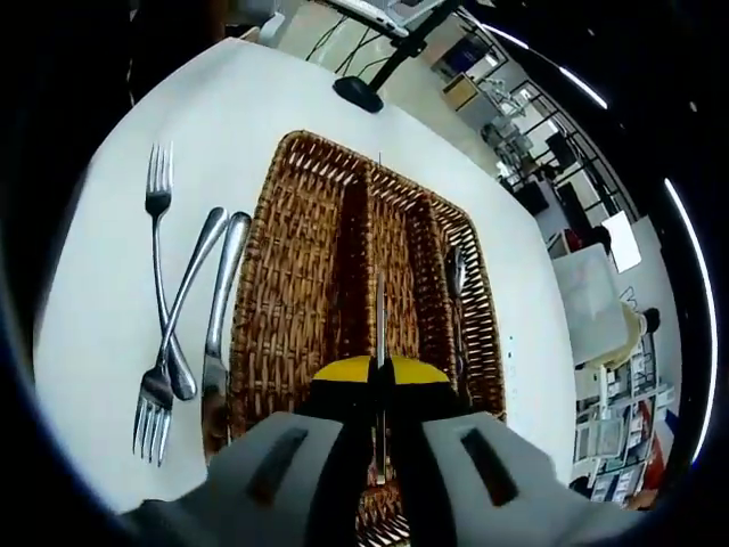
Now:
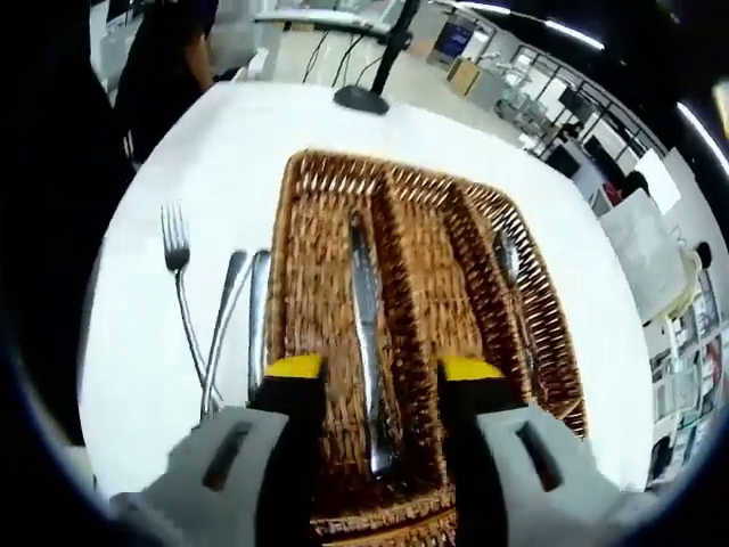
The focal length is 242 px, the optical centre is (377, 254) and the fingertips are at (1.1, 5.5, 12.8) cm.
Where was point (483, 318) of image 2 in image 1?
[424, 319]
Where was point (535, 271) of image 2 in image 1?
[479, 290]
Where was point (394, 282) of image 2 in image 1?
[353, 268]
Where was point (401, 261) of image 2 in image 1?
[363, 252]
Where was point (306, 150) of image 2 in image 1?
[302, 132]
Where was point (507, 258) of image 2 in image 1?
[456, 272]
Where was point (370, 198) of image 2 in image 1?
[345, 189]
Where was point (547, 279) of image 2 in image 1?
[488, 300]
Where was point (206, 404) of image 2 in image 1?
[164, 349]
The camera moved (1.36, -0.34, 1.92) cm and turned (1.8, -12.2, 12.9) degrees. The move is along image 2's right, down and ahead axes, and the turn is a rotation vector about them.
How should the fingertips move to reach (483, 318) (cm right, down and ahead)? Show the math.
Match in image 1: (424, 319)
Lens distortion: too large to triangulate
Estimated depth: about 19.3 cm
Right of the camera: about 9.4 cm
Down from the camera: about 5.6 cm
Offset = (right, down, depth) - fingertips = (9.4, 5.6, 19.3) - (1.1, 5.5, 12.8) = (8.3, 0.1, 6.5) cm
If I closed now, would that point be between the fingertips? no
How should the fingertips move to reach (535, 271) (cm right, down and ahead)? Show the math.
Match in image 1: (479, 290)
Lens distortion: too large to triangulate
Estimated depth: about 22.0 cm
Right of the camera: about 17.2 cm
Down from the camera: about 1.9 cm
Offset = (right, down, depth) - fingertips = (17.2, 1.9, 22.0) - (1.1, 5.5, 12.8) = (16.1, -3.6, 9.2) cm
If I closed now, would that point be between the fingertips? no
